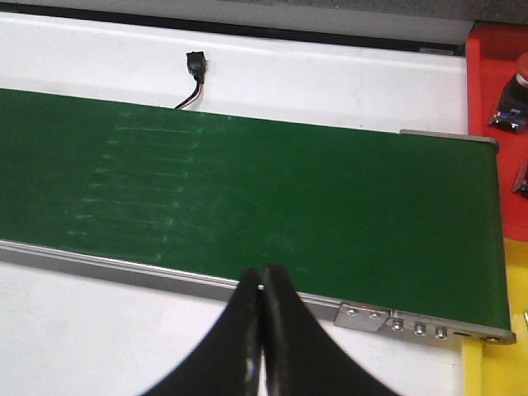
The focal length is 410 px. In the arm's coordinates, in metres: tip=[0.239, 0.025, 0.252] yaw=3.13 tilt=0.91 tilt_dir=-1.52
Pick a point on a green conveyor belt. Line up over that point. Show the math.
Green conveyor belt: pixel (374, 218)
Spot straight below the gripper: (293, 378)
Gap right in the image ≈ 0.068 m
Gap up in the image ≈ 0.109 m
Image right, in the arm's axes = (cos(yaw), sin(yaw)) = (cos(3.13), sin(3.13)) = (-1.000, 0.012)
Image up, in the arm's axes = (-sin(yaw), cos(yaw)) = (-0.012, -1.000)
Move = gap right * image right + gap up * image up = 0.068 * (-1.000, 0.012) + 0.109 * (-0.012, -1.000) = (-0.069, -0.108) m
Goal = tip + move = (0.239, 0.025) + (-0.069, -0.108) = (0.170, -0.083) m
Distance to move = sqrt((-0.069)^2 + (-0.108)^2) = 0.128 m
Lined up already (within 0.02 m)? 0.128 >= 0.02, so no
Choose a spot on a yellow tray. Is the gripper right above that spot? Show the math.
Yellow tray: pixel (496, 369)
Spot straight below the gripper: (293, 378)
Gap right in the image ≈ 0.154 m
Gap up in the image ≈ 0.012 m
Image right, in the arm's axes = (cos(yaw), sin(yaw)) = (cos(3.13), sin(3.13)) = (-1.000, 0.012)
Image up, in the arm's axes = (-sin(yaw), cos(yaw)) = (-0.012, -1.000)
Move = gap right * image right + gap up * image up = 0.154 * (-1.000, 0.012) + 0.012 * (-0.012, -1.000) = (-0.154, -0.010) m
Goal = tip + move = (0.239, 0.025) + (-0.154, -0.010) = (0.085, 0.015) m
Distance to move = sqrt((-0.154)^2 + (-0.010)^2) = 0.154 m
Lined up (within 0.02 m)? 0.154 >= 0.02, so no
